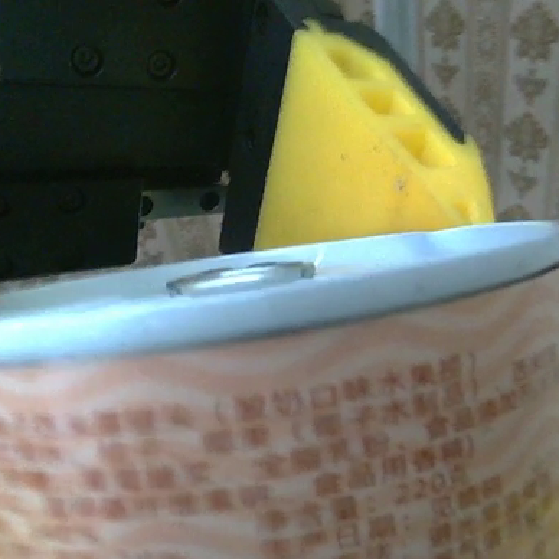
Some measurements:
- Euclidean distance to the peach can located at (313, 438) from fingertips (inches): 2
